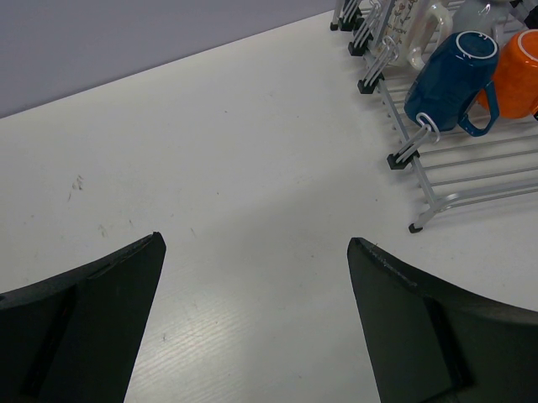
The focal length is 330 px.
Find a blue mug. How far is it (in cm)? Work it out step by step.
Pixel: (458, 70)
Edges: (448, 130), (463, 32)
Size in pixels = √((463 − 448)² + (130 − 32)²) = 99 px
Actual size ≈ 12.6 cm
Depth = focal length × actual size / size in pixels = 330 × 12.6 / 99 = 42.0 cm
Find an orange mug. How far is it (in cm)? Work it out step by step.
Pixel: (516, 73)
Edges: (515, 35), (515, 118)
Size in pixels = 118 − 35 = 83 px
Actual size ≈ 11.2 cm
Depth = focal length × actual size / size in pixels = 330 × 11.2 / 83 = 44.5 cm
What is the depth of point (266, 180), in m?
0.480
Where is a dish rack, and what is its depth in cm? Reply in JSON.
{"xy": [462, 170], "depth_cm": 49.1}
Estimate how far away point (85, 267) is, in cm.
10.2
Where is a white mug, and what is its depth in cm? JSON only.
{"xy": [414, 18], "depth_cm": 44.5}
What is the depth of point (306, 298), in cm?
40.9
